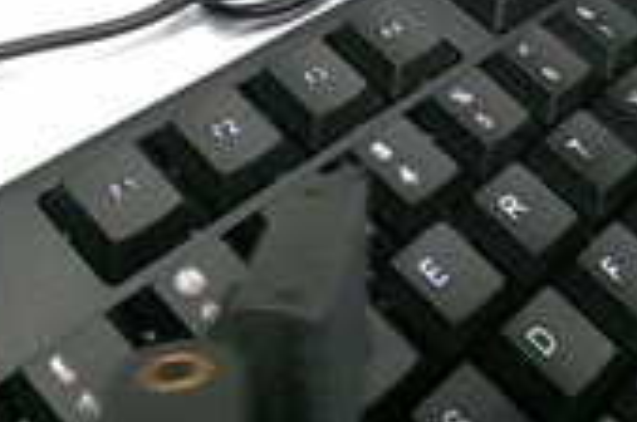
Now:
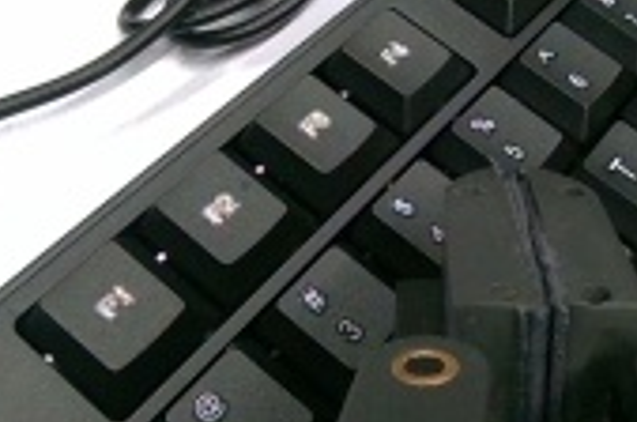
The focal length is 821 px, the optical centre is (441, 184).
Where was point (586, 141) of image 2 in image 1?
[550, 122]
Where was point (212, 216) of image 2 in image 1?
[217, 135]
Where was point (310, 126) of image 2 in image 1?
[312, 77]
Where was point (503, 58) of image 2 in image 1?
[488, 49]
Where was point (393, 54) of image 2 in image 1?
[391, 30]
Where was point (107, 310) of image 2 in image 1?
[116, 193]
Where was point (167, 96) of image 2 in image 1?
[195, 54]
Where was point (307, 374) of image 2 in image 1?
hidden
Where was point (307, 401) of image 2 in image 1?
hidden
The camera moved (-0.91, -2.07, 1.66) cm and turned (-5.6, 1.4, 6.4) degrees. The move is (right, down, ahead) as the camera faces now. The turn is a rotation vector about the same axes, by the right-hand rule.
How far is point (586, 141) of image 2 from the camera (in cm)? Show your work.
Same point in image 1: (550, 122)
Lens distortion: small
Corrected for the turn = (550, 122) rotated by (5.6, -1.4, -6.4) degrees = (519, 30)
Disparity in y = 30 - 141 = -111 px
Pixels from centre = 30 - 184 = -154 px
Depth = (focal length × move down - pixels from centre × move ahead) / disparity = (821 × (-2.07) - (-154) × 1.66) / (-111) = (-1699.47 - (-255.64)) / (-111) = -1443.83 / (-111) = 13.0 cm
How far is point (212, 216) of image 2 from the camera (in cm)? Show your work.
Same point in image 1: (217, 135)
Lens distortion: small
Corrected for the turn = (217, 135) rotated by (5.6, -1.4, -6.4) degrees = (184, 80)
Disparity in y = 80 - 216 = -136 px
Pixels from centre = 80 - 184 = -104 px
Depth = (focal length × move down - pixels from centre × move ahead) / disparity = (821 × (-2.07) - (-104) × 1.66) / (-136) = (-1699.47 - (-172.64)) / (-136) = -1526.83 / (-136) = 11.2 cm
